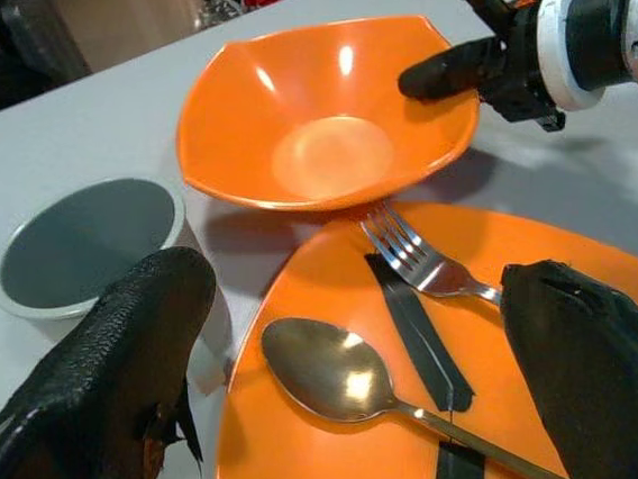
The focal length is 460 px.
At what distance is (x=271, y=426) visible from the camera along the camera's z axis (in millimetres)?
204

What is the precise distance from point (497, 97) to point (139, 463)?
0.247 m

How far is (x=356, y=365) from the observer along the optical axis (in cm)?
21.5

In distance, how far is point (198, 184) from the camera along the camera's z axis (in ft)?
0.847

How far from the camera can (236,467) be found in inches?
7.54

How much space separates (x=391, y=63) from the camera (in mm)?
345

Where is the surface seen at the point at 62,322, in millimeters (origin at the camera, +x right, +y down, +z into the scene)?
(-96, 31, 171)

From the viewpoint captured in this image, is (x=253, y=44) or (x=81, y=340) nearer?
(x=81, y=340)

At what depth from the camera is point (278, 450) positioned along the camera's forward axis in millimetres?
198

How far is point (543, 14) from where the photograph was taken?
215 mm

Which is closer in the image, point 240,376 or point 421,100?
point 240,376

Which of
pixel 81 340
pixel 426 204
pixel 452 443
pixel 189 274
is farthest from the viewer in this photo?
pixel 426 204

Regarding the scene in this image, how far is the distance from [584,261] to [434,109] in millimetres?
132

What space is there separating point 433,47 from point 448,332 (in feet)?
0.669

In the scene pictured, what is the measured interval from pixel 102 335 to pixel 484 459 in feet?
0.569

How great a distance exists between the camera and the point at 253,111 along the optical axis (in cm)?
35.3

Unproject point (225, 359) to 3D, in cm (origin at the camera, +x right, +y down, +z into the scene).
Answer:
(-4.9, 6.2, 24.0)

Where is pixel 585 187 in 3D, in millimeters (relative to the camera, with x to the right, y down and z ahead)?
(169, -33, 290)

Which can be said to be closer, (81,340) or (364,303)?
(81,340)

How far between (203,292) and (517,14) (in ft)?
0.735

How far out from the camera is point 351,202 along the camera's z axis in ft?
0.783

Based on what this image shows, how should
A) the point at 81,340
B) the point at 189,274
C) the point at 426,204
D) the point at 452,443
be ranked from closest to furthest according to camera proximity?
the point at 81,340 → the point at 189,274 → the point at 452,443 → the point at 426,204

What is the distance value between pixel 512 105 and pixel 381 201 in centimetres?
9.0
